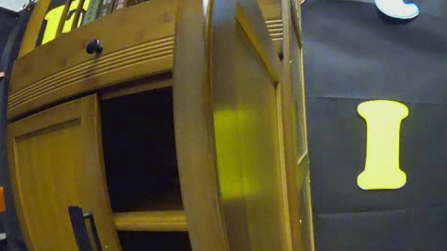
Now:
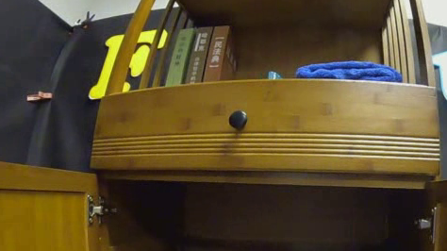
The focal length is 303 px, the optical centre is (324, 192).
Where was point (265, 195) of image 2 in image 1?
hidden
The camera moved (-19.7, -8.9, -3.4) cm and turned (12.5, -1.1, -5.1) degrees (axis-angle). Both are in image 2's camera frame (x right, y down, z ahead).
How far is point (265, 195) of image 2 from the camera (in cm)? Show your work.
Same point in image 1: hidden, so can't triangulate
Depth by eye ≈ 83.0 cm
